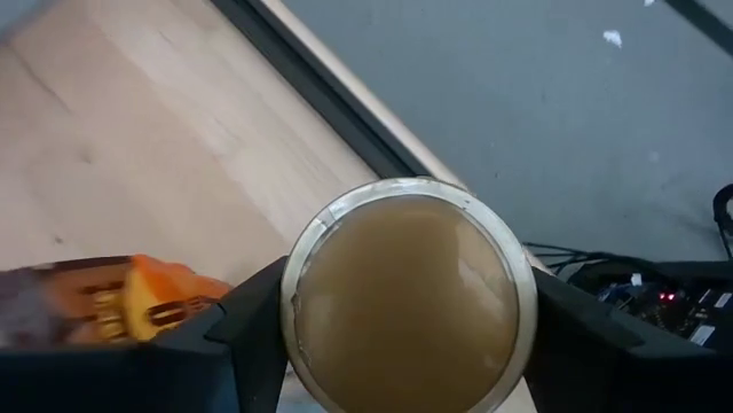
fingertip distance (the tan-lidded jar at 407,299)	2.8 cm
